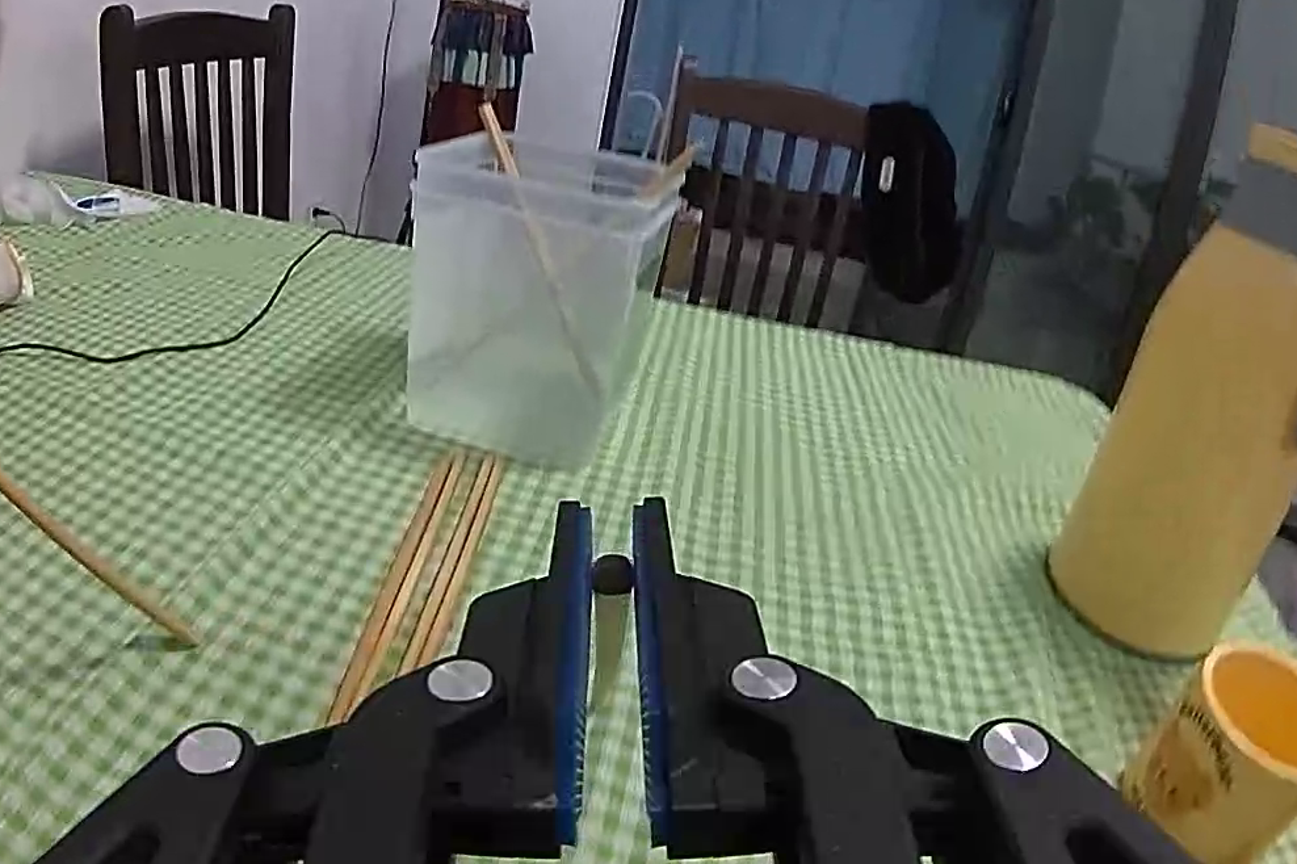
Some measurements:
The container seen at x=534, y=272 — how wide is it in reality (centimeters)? About 14.0 centimeters.
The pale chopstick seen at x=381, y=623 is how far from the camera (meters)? About 0.340 meters.
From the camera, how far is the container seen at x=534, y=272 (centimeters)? About 45.9 centimeters.
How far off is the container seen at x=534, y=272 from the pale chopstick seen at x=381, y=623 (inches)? About 8.3 inches.
